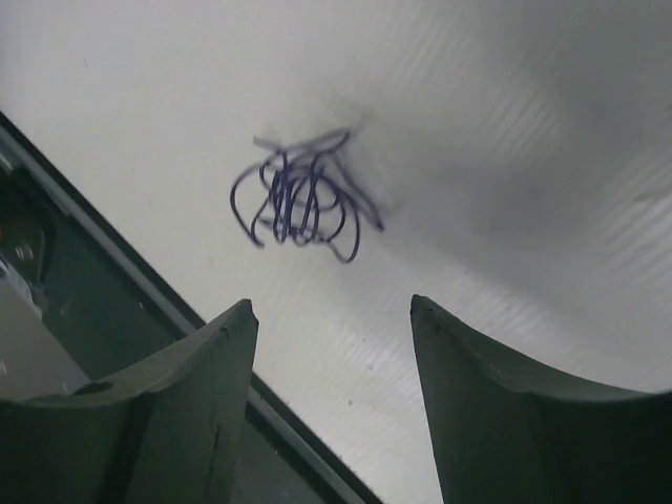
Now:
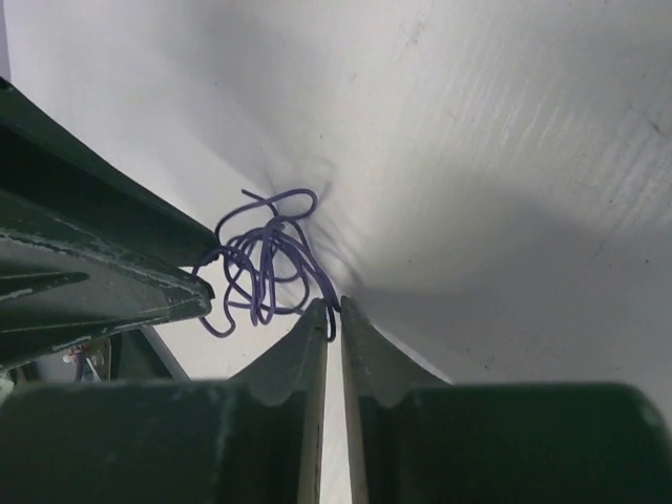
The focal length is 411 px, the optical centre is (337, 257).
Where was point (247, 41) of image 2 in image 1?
out of view
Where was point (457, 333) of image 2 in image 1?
[449, 238]
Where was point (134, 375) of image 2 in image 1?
[77, 272]
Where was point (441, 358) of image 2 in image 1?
[432, 256]
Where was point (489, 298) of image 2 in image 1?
[479, 214]
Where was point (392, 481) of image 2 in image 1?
on the gripper
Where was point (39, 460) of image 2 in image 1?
on the gripper
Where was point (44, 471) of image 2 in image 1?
on the gripper
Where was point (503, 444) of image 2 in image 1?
on the gripper
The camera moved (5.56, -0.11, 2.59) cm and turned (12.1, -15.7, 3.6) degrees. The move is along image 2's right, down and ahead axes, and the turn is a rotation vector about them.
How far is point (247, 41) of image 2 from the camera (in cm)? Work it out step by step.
In image 1: out of view, so can't triangulate
Depth by eye: about 17.1 cm
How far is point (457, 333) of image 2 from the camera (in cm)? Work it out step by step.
In image 1: (449, 238)
Lens distortion: small
Corrected for the turn = (449, 238) rotated by (-12.1, 15.7, -3.6) degrees = (587, 317)
Parallax in x = 587 - 457 = 130 px
Pixels from centre = 587 - 337 = 250 px
Depth = (focal length * move right - pixels from centre * move ahead) / parallax = (411 * 5.56 - 250 * 2.59) / 130 = (2285.16 - 647.5) / 130 = 1637.66 / 130 = 12.6 cm
